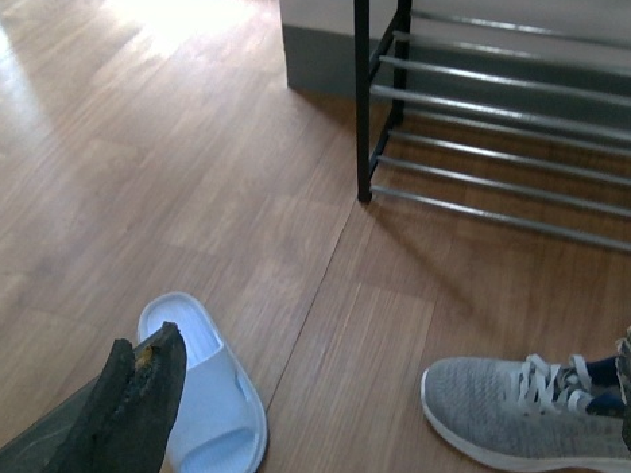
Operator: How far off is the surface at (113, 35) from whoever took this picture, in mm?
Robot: about 1133 mm
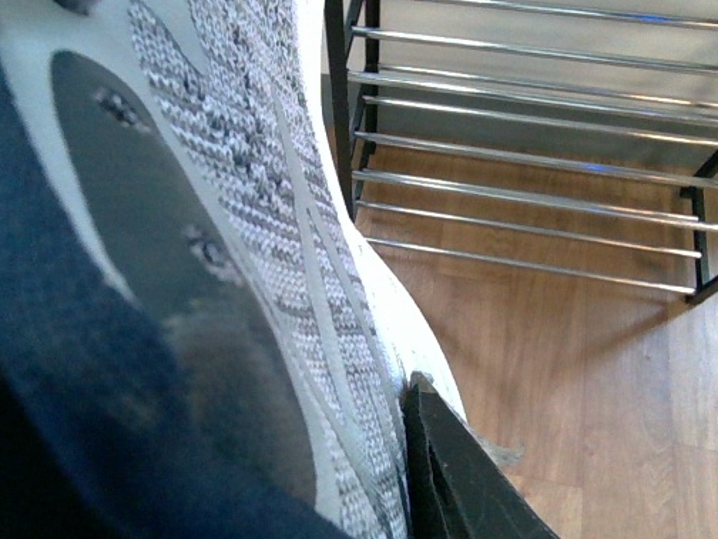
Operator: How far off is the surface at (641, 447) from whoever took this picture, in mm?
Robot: about 599 mm
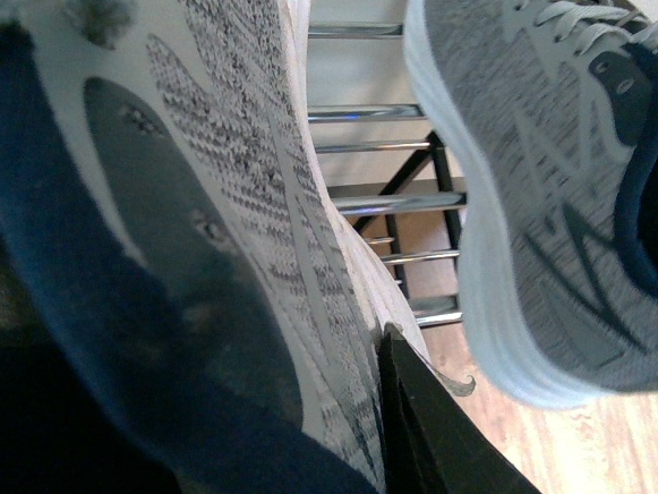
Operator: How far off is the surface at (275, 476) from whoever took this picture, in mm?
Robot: about 54 mm
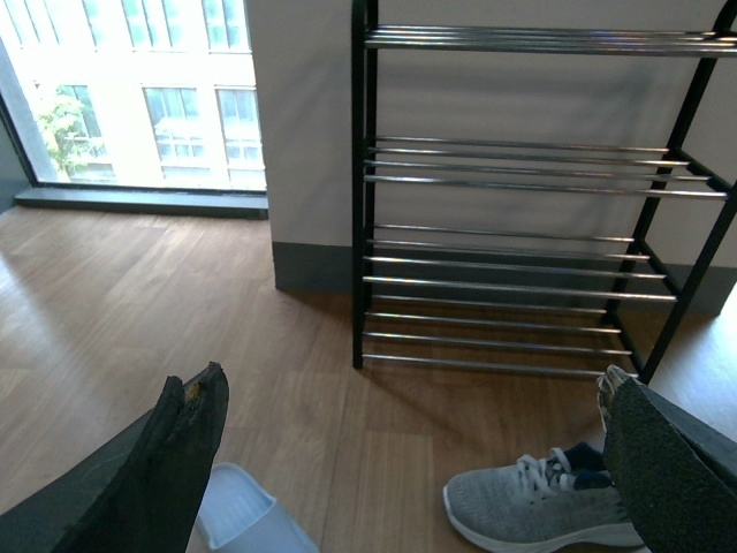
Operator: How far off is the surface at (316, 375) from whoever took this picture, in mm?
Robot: about 794 mm
